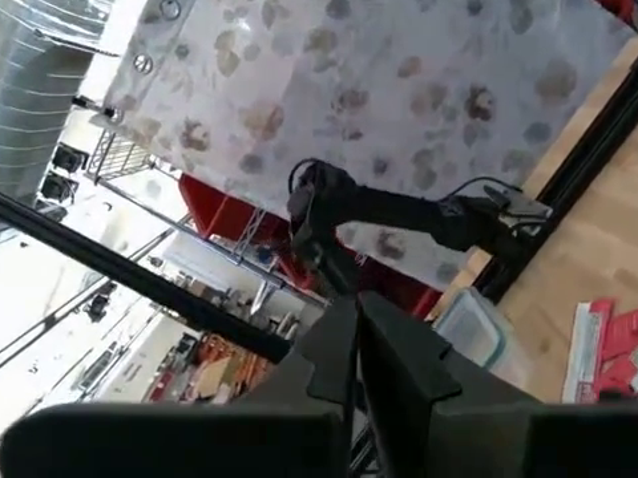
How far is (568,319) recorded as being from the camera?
0.54 m

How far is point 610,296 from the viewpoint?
0.50 m

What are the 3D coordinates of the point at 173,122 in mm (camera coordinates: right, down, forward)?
(-406, -325, 1200)

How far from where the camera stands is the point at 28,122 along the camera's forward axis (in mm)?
2592

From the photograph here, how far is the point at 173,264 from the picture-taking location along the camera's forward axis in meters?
4.31

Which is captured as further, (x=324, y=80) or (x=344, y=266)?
(x=324, y=80)

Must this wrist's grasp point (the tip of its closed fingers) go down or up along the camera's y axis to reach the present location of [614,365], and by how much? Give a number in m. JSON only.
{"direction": "down", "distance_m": 0.114}

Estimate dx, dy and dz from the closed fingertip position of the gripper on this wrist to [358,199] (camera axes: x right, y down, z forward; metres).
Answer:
(0.038, -0.068, 0.437)

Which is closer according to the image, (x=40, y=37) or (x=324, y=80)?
(x=324, y=80)

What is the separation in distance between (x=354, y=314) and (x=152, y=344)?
4936 mm

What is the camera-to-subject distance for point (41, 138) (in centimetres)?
274.4

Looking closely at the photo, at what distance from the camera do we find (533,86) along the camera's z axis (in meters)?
1.13

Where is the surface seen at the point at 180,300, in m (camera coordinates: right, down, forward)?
(-0.238, 0.106, 0.742)

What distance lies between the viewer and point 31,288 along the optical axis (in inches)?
148.95

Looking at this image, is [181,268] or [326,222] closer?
[326,222]

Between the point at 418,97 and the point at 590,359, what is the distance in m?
0.86

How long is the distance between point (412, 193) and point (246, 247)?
1.754 feet

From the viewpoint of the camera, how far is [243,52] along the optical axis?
1.15 meters

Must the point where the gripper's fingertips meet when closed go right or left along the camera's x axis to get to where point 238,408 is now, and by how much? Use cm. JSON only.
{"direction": "left", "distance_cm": 1.8}

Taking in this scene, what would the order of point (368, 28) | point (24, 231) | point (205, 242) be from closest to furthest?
point (24, 231), point (368, 28), point (205, 242)

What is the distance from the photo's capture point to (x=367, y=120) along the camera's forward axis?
1181 mm

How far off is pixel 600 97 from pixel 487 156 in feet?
1.52

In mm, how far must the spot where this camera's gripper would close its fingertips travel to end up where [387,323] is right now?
26

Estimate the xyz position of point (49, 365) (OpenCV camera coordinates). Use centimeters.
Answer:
(-265.3, 125.0, 423.3)

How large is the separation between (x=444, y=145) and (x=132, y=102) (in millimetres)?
873

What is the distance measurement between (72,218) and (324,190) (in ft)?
12.63

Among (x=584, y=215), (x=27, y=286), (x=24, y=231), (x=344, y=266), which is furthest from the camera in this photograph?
(x=27, y=286)
